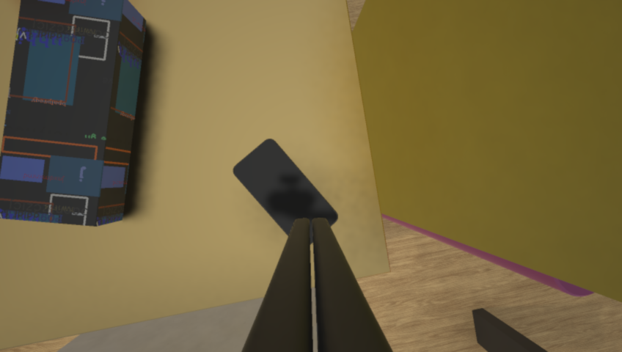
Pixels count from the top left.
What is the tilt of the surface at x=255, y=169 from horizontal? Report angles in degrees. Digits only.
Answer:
0
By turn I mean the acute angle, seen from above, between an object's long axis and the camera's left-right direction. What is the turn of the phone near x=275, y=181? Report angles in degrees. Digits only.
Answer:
49
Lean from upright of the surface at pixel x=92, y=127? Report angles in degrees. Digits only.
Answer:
90
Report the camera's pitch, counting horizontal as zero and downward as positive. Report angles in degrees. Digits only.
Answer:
85
